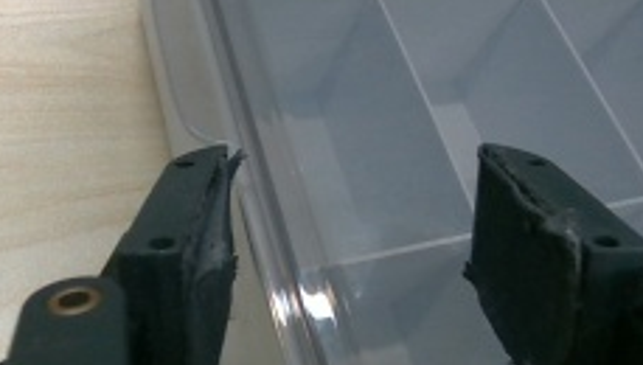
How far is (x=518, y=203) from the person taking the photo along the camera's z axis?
8.4 centimetres

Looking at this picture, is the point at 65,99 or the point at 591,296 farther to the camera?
the point at 65,99

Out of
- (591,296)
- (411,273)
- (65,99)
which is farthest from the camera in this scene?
(65,99)

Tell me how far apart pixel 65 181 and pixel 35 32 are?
5.6 centimetres

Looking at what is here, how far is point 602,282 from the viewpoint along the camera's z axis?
0.071m

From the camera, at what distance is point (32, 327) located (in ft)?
0.207

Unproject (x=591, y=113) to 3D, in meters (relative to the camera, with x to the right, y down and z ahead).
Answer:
(0.078, -0.020, 0.178)

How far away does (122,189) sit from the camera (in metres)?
0.183

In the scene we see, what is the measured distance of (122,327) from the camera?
0.209 feet

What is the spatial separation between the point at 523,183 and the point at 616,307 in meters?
0.021

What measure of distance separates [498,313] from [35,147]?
0.144 m

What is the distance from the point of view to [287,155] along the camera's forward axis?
0.091 meters

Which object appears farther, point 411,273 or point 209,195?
point 411,273

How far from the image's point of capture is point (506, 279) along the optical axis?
0.090m

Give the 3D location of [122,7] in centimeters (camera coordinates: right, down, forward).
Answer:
(-7.1, -6.3, 21.3)

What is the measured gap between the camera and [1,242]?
16.5 cm

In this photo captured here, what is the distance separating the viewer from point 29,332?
62 mm

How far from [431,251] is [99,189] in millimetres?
109

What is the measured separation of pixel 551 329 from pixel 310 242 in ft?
0.108

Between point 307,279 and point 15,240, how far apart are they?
116 mm

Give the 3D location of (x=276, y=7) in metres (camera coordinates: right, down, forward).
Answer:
(-0.012, -0.046, 0.157)

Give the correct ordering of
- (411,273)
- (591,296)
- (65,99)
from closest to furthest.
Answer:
(591,296), (411,273), (65,99)

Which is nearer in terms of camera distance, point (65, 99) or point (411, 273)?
point (411, 273)
